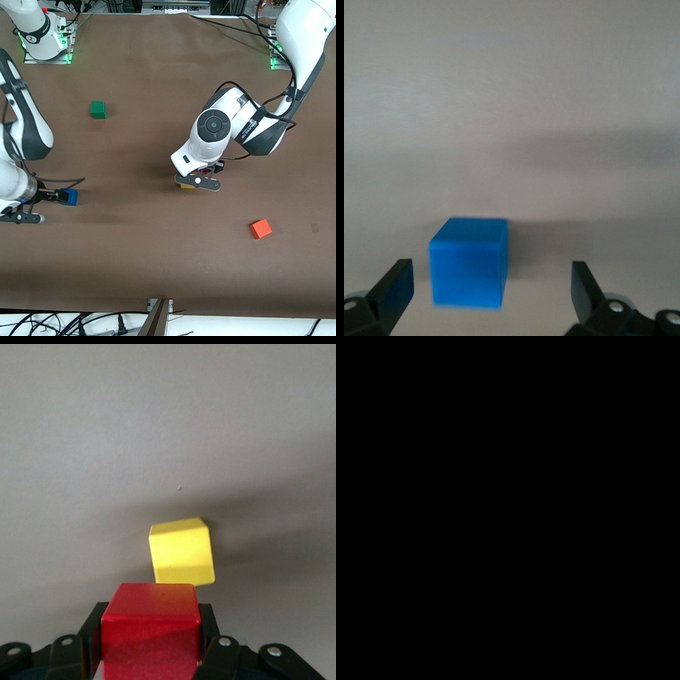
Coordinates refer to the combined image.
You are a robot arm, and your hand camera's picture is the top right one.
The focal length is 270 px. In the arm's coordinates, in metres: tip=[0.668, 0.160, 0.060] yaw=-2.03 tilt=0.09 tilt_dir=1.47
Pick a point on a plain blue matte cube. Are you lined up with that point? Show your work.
Plain blue matte cube: pixel (468, 262)
Where the gripper would land: (498, 257)
Gap right in the image ≈ -0.019 m
Gap up in the image ≈ -0.004 m
Image right, in the arm's axes = (cos(yaw), sin(yaw)) = (cos(-2.03), sin(-2.03)) = (-0.443, -0.896)
Image up, in the arm's axes = (-sin(yaw), cos(yaw)) = (0.896, -0.443)
Move = gap right × image right + gap up × image up = -0.019 × (-0.443, -0.896) + (-0.004) × (0.896, -0.443) = (0.005, 0.019) m
Goal = tip + move = (0.668, 0.160) + (0.005, 0.019) = (0.673, 0.179) m
Length of the move = √(0.005² + 0.019²) = 0.01965 m
Lined up (within 0.02 m)? 0.01965 < 0.02, so yes
